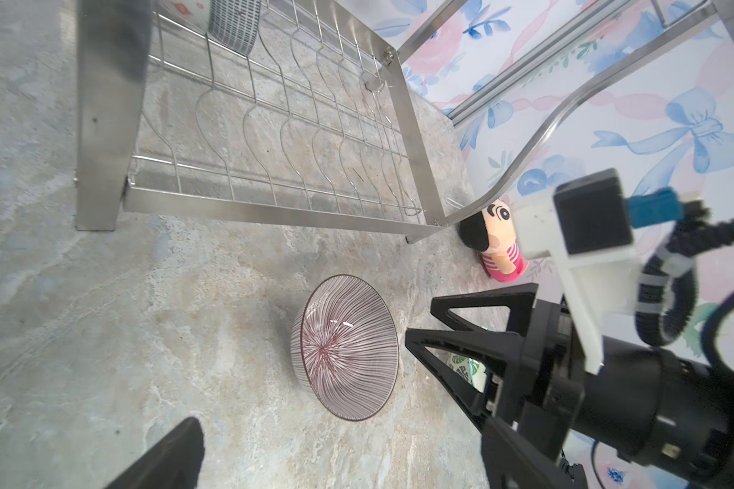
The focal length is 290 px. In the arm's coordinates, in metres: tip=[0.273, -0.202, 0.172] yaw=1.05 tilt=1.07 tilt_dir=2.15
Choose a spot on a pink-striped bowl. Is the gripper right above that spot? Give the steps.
Pink-striped bowl: at (345, 341)
Going straight down, the gripper lands at: (195, 421)
Offset right in the picture ≈ 0.127 m
Offset up in the picture ≈ 0.067 m
Picture right, in the arm's axes = (cos(yaw), sin(yaw)) = (cos(1.05), sin(1.05)) = (0.498, 0.867)
Picture up, in the arm's axes = (-sin(yaw), cos(yaw)) = (-0.867, 0.498)
Move = offset right * picture right + offset up * picture up = 0.127 * (0.498, 0.867) + 0.067 * (-0.867, 0.498) = (0.005, 0.143) m
New position = tip + move = (0.273, -0.202) + (0.005, 0.143) = (0.278, -0.059) m
Length of the move = sqrt(0.005^2 + 0.143^2) = 0.143 m
Lined up (within 0.02 m)? 0.143 >= 0.02, so no
